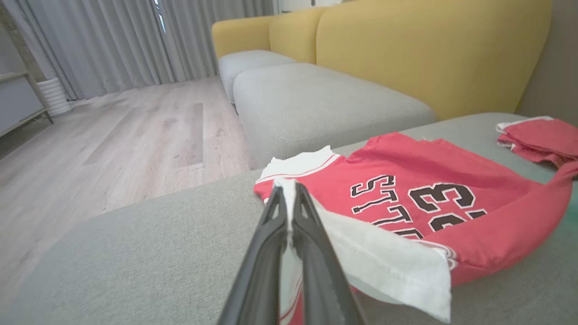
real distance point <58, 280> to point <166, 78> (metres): 3.5
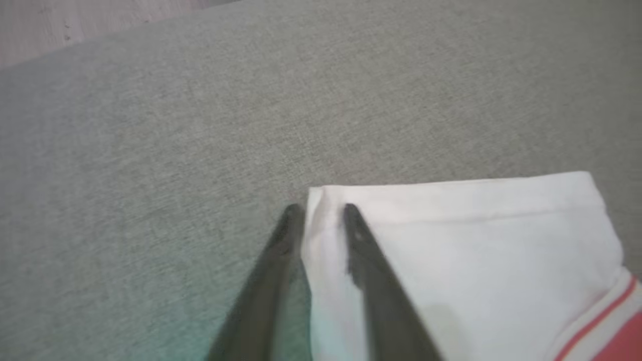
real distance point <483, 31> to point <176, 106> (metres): 0.2
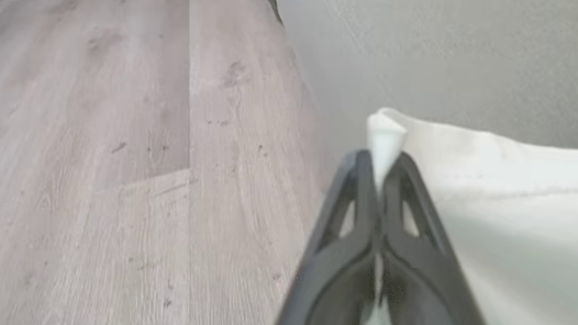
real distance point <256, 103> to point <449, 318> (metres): 1.2
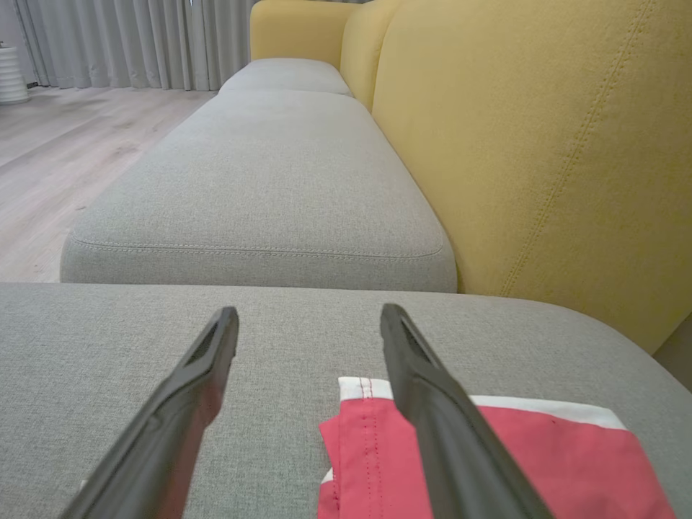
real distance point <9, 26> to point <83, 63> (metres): 0.6
